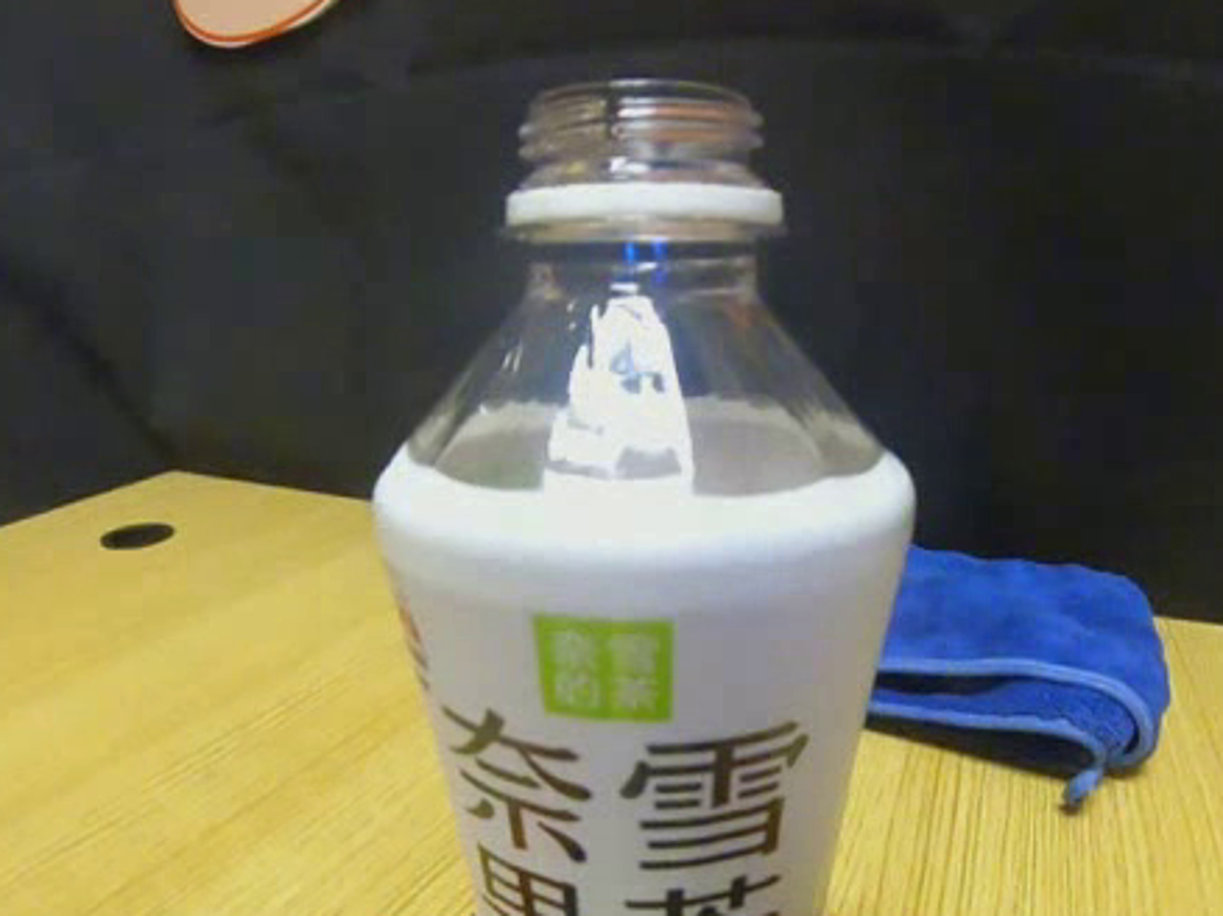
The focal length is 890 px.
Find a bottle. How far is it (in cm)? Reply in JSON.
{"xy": [640, 495], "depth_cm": 7.6}
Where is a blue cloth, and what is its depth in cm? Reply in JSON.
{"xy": [1026, 657], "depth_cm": 31.6}
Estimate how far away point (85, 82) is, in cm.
49.6
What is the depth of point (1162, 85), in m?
0.321
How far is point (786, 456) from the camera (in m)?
0.081
